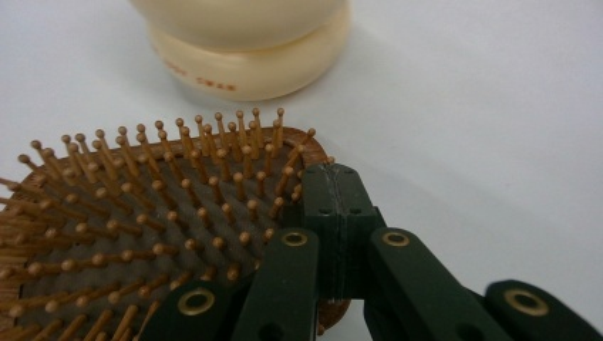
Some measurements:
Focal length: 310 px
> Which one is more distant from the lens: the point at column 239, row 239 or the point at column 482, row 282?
the point at column 482, row 282
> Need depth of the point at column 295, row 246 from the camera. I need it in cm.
about 6.7 cm
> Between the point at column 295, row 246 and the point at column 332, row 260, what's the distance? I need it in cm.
about 1.5 cm
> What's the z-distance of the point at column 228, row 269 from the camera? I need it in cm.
about 9.6 cm
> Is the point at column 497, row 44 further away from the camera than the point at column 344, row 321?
yes
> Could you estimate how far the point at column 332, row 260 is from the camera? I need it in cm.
about 7.8 cm
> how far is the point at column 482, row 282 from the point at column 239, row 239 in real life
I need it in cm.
about 9.9 cm
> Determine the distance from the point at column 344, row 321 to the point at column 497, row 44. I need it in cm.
about 17.5 cm
